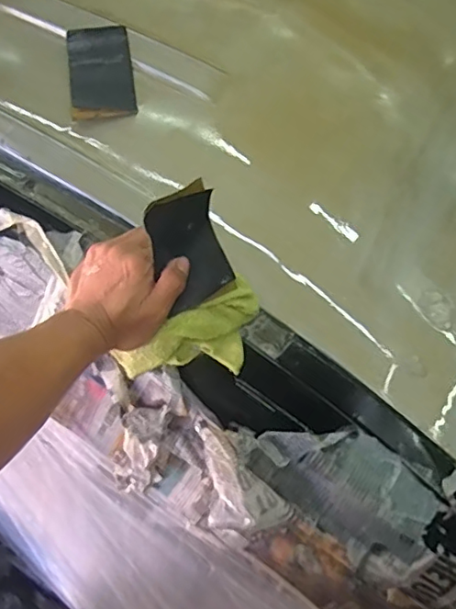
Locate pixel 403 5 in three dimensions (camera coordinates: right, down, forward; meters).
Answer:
(0.230, -0.391, 0.722)

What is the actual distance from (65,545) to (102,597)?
0.09m

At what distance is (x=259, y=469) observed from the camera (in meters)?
0.56

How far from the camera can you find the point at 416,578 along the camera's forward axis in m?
0.56

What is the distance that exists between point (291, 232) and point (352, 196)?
0.258ft

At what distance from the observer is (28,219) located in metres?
0.54

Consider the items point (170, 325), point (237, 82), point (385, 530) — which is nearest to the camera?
point (170, 325)

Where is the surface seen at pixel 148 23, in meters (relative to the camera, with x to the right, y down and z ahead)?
(-0.094, -0.332, 0.632)

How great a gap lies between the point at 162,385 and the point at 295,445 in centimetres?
13.4

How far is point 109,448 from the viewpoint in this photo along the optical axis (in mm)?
667

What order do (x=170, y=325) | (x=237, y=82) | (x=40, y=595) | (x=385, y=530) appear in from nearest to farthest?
(x=170, y=325), (x=385, y=530), (x=237, y=82), (x=40, y=595)

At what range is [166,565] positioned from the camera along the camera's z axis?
2.522 feet

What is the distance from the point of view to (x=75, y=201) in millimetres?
575

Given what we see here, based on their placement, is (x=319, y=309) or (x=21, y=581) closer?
(x=319, y=309)

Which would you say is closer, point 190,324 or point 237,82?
point 190,324

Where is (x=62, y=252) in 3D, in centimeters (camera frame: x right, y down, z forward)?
(-16.3, -5.2, 54.2)

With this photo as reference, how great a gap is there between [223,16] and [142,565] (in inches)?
28.29

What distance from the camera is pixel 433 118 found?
638 mm

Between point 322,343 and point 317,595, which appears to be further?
point 317,595

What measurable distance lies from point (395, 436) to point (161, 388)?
0.23 meters

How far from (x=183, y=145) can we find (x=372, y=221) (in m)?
0.22

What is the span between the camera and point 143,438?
0.55 meters

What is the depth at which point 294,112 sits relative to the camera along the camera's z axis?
599mm
